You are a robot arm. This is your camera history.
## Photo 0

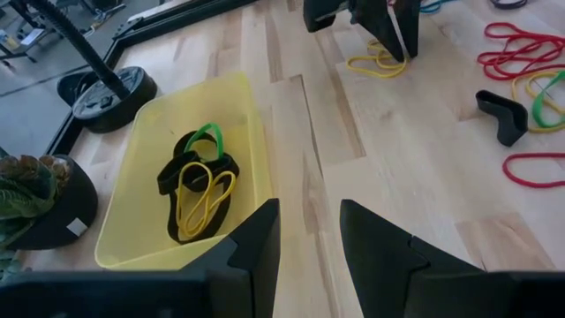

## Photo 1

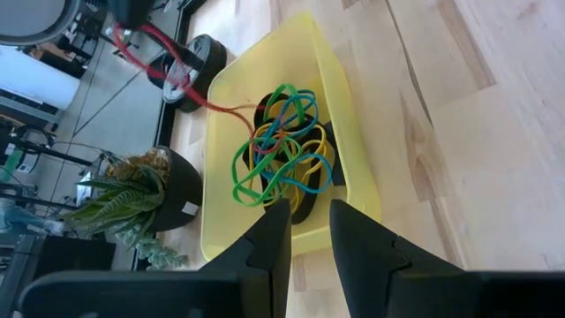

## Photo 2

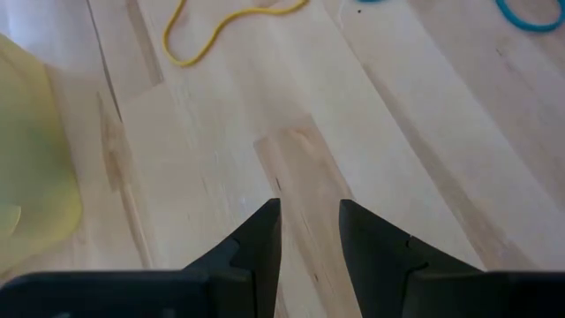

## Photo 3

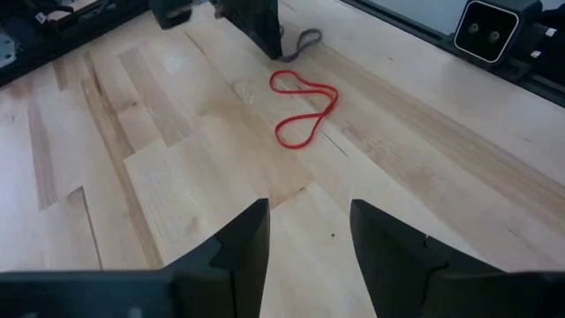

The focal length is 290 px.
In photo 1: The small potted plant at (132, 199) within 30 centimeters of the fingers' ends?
Yes.
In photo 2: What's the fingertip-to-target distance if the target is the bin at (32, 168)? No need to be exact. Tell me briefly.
19 centimeters, roughly.
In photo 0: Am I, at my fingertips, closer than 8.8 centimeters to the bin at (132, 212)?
No.
